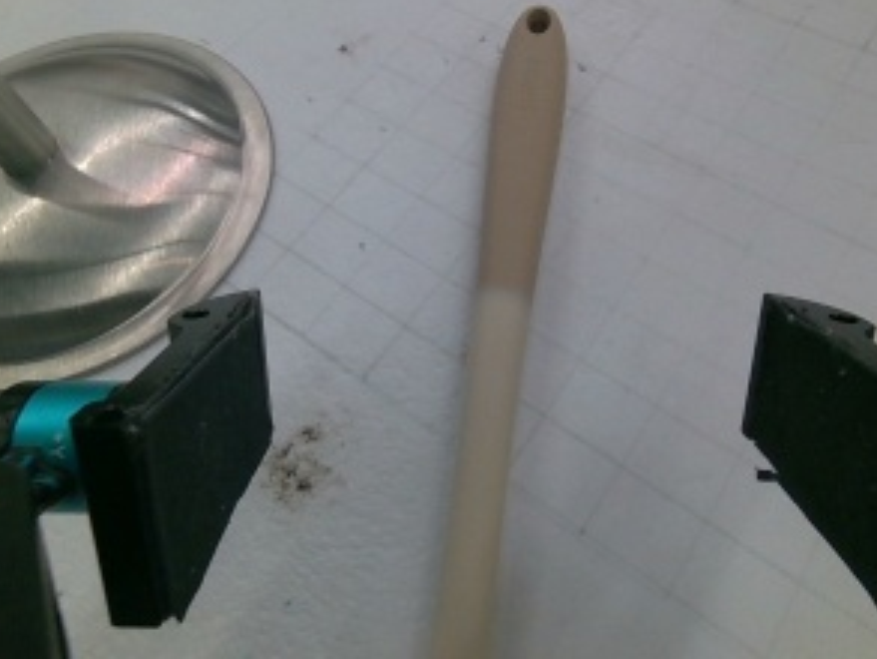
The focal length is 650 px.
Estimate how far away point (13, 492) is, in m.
0.057
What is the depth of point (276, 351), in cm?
19.2
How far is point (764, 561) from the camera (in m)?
0.158
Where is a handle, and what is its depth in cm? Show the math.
Pixel: (504, 286)
Endpoints: (471, 330), (527, 337)
Size in pixels = sqrt((527 - 471)^2 + (337 - 330)^2) = 56 px
Physical size: about 1.6 cm
Depth = focal length * physical size / size in pixels = 650 * 1.6 / 56 = 18.6 cm
